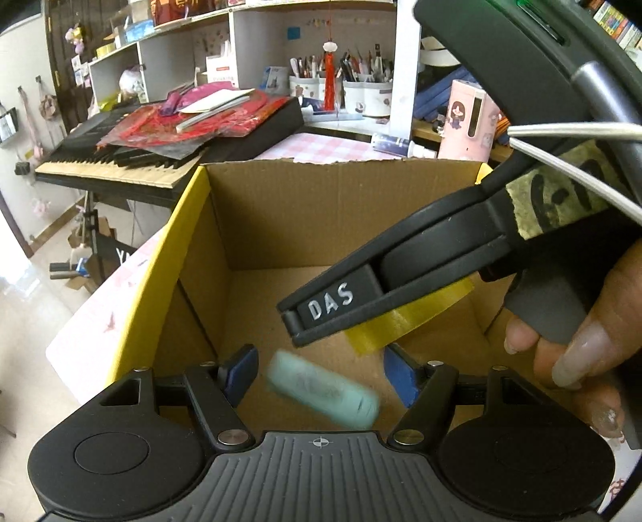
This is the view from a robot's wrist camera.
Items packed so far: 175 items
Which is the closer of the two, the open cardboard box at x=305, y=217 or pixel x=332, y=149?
The open cardboard box at x=305, y=217

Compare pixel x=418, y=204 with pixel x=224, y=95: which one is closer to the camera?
Pixel x=418, y=204

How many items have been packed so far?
175 items

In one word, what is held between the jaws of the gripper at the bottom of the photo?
Nothing

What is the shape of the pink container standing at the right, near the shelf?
Cylindrical

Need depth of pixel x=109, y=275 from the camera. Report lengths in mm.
1077 mm

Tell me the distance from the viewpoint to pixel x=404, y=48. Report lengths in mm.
380 mm

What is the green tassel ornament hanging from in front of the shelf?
The hanging tassel is red, not green

